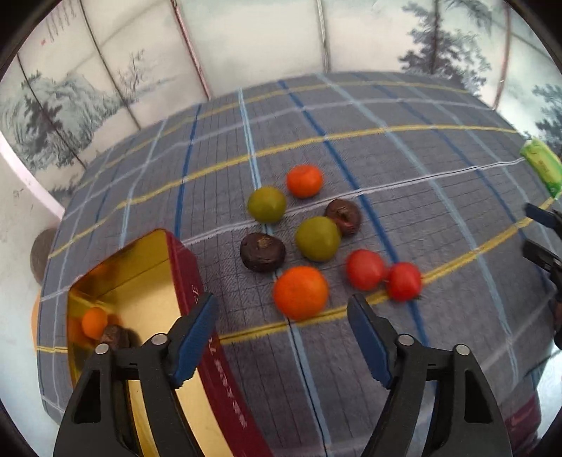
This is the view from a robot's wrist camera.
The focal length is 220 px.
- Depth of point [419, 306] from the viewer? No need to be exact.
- 15cm
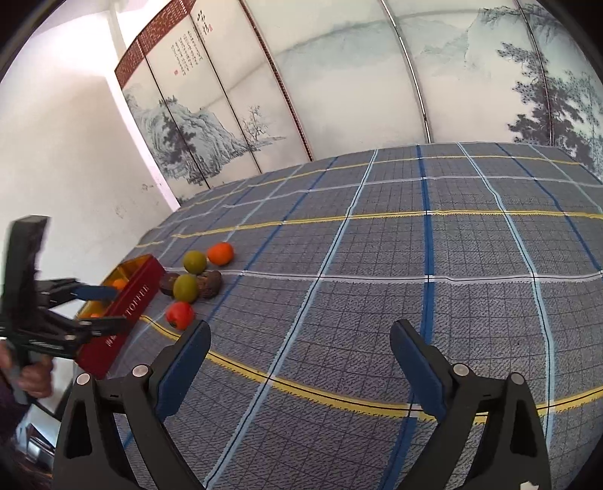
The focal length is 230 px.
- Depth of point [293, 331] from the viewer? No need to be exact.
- 19cm
